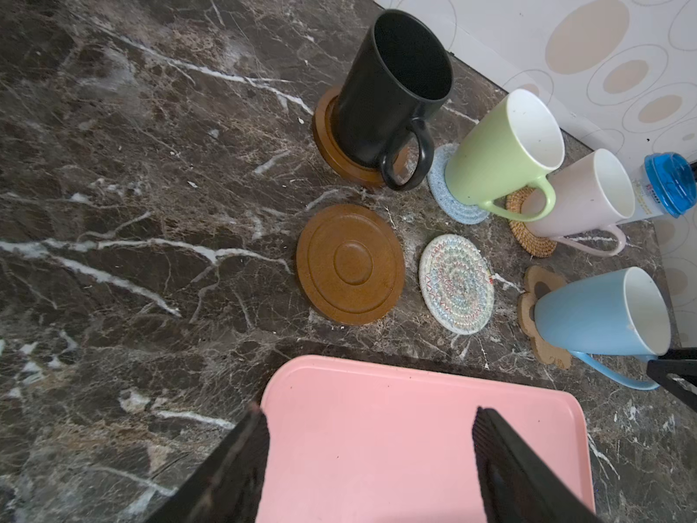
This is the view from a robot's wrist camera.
**Question:** The surface at (588, 444) vs the surface at (45, 257): is the first one nearer the camera?
**Answer:** No.

**Question:** Which one is closer to the lens, the surface at (397, 446) or the surface at (176, 502), in this image? Reply in plain English.
**Answer:** The surface at (176, 502) is closest.

**Question:** From the camera, how far is the surface at (480, 52)? Reply in plain English.
**Answer:** Depth: 464 millimetres.

